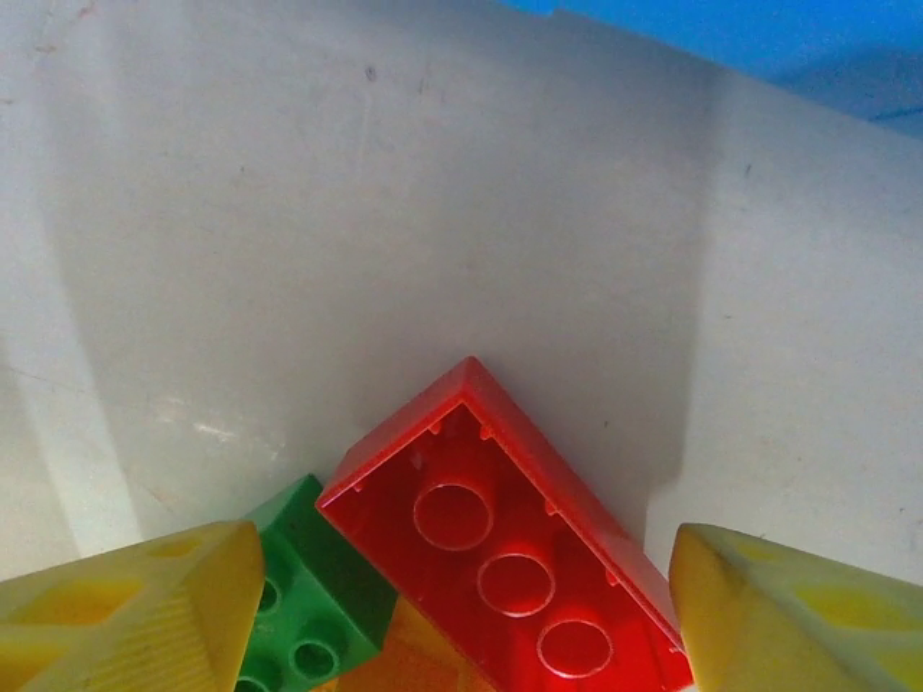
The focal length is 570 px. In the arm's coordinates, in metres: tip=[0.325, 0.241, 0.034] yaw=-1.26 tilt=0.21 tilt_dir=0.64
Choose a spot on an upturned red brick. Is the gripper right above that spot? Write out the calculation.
Upturned red brick: pixel (505, 539)
Going straight down, the gripper lands at: (466, 548)
Error right in the picture ≈ 0.006 m
Error up in the picture ≈ 0.003 m
Picture right, in the arm's axes = (cos(yaw), sin(yaw)) = (cos(-1.26), sin(-1.26)) = (0.306, -0.952)
Picture up, in the arm's axes = (-sin(yaw), cos(yaw)) = (0.952, 0.306)
Move = error right × picture right + error up × picture up = 0.006 × (0.306, -0.952) + 0.003 × (0.952, 0.306) = (0.005, -0.005) m
Target = tip + move = (0.325, 0.241) + (0.005, -0.005) = (0.330, 0.236) m
Distance to move = √(0.005² + (-0.005)²) = 0.007 m
Lined up (within 0.02 m)? 0.007 < 0.02, so yes
